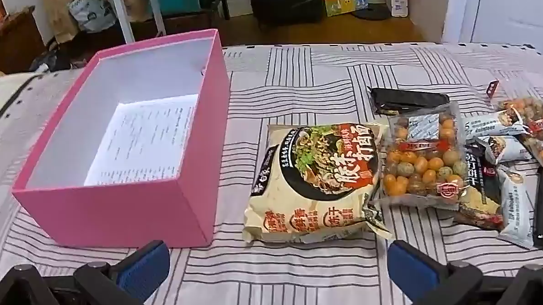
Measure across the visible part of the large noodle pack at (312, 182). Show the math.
Real span ≈ 12.9 cm
Endpoints: (254, 183), (379, 181)
Span in the image = √((379 - 254)² + (183 - 181)²) = 125 px
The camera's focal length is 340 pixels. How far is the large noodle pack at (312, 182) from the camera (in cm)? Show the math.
Distance from the camera = focal length × real span / span in the image = 340 × 12.9 / 125 = 35.1 cm
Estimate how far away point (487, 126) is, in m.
0.391
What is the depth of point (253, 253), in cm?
33.4
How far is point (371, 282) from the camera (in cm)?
30.0
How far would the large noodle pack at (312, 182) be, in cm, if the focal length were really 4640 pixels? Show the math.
Distance from the camera = focal length × real span / span in the image = 4640 × 12.9 / 125 = 478.8 cm
